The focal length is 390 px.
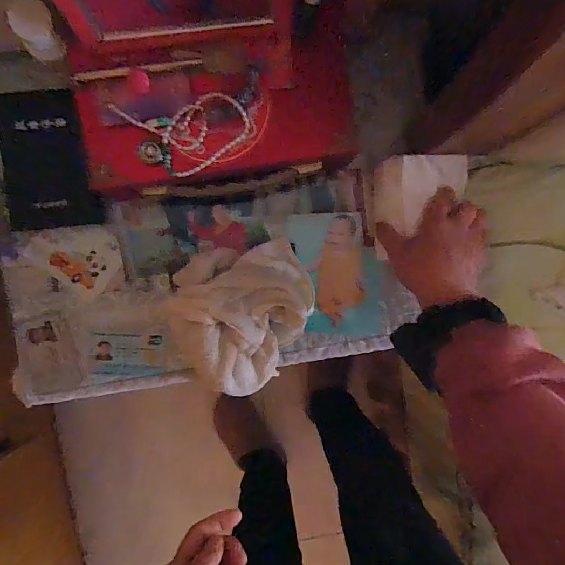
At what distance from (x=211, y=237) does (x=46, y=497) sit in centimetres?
67.1

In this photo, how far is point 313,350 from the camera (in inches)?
18.29

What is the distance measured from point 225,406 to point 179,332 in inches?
20.59

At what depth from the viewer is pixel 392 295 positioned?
468 millimetres

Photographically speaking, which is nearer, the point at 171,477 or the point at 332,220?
the point at 332,220

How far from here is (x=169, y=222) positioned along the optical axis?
1.462 ft

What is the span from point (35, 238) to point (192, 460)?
2.512 feet

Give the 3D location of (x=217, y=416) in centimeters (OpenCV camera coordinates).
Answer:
(-14.8, 30.6, 89.0)

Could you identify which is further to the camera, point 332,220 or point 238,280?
point 332,220

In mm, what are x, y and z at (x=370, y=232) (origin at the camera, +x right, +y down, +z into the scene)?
(103, -59, 457)

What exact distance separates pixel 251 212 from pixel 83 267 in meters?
0.20

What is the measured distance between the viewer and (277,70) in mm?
379

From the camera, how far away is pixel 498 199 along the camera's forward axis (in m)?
0.44

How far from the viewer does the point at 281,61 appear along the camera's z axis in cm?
37.8

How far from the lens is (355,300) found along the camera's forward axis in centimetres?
46.8

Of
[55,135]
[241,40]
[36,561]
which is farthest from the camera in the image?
[36,561]

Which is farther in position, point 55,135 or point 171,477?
point 171,477

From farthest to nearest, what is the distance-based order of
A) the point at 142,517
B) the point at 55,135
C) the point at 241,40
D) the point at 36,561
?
the point at 142,517 → the point at 36,561 → the point at 55,135 → the point at 241,40

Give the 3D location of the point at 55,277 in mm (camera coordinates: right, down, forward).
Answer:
(-255, -5, 437)

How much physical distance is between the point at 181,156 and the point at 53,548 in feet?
2.70

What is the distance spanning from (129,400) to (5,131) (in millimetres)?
731

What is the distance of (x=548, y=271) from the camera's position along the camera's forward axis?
0.43 m

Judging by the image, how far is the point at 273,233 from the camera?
0.45 m
